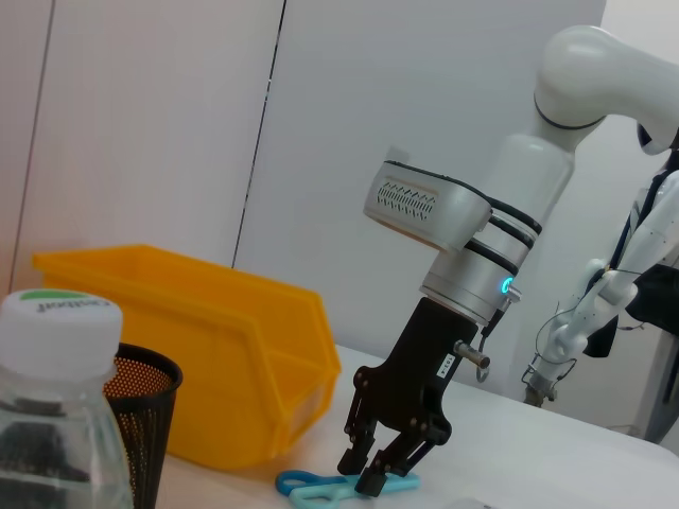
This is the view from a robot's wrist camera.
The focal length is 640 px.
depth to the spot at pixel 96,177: 60.1 centimetres
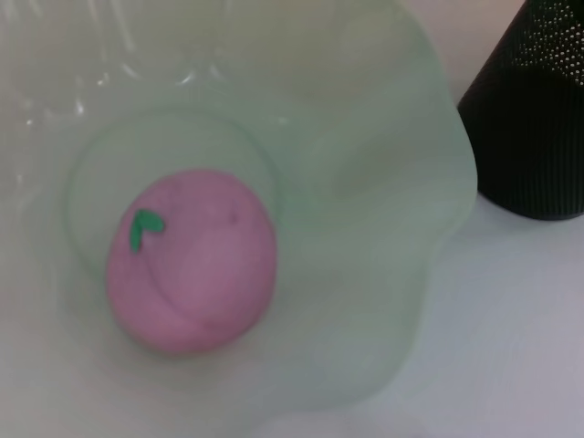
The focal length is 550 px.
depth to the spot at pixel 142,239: 19.7 centimetres
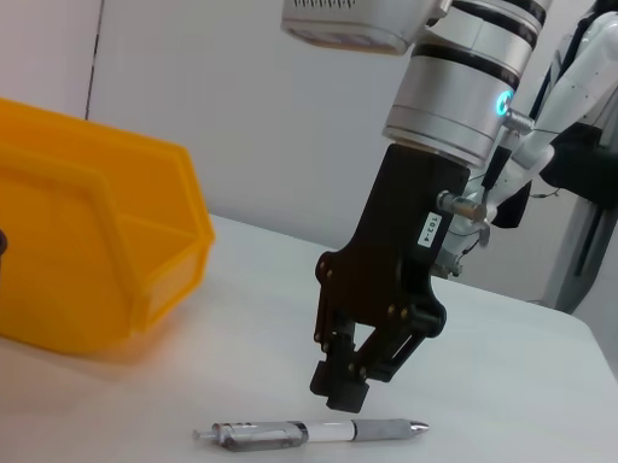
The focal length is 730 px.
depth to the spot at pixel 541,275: 256.0 centimetres
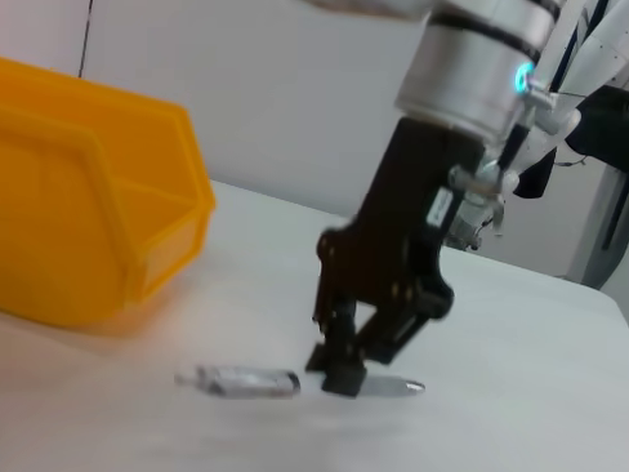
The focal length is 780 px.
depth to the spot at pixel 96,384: 40.1 centimetres
